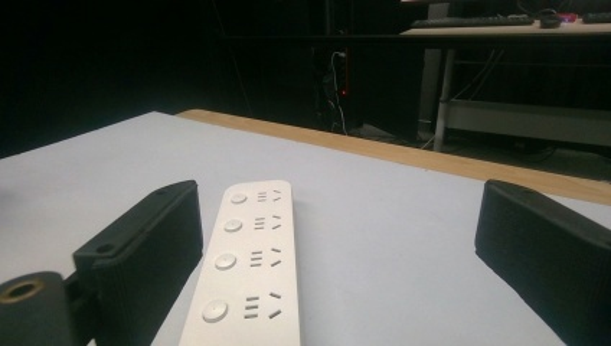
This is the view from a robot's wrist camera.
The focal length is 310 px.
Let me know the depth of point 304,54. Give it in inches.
It's 73.5 in away.

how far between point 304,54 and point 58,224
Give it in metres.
Around 1.731 m.

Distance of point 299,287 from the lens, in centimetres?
About 21.8 cm.

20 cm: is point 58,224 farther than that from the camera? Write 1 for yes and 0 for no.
1

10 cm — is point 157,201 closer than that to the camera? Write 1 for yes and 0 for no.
1

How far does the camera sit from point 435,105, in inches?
It's roughly 75.8 in from the lens.

